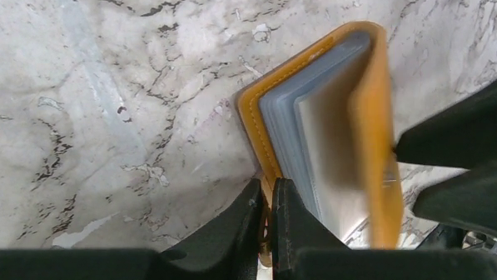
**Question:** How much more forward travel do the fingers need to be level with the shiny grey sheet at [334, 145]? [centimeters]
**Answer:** The shiny grey sheet at [334, 145]: 1.3 centimeters.

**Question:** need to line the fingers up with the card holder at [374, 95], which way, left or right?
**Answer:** I'm going with right.

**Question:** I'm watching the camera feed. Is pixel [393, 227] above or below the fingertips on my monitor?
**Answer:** In the photo, pixel [393, 227] is below the fingertips.

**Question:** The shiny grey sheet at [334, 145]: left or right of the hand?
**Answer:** Hmm, right.

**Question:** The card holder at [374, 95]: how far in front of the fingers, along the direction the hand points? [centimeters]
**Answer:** 2.1 centimeters.

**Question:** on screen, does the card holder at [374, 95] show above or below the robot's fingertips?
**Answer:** The card holder at [374, 95] appears above the robot's fingertips in the picture.

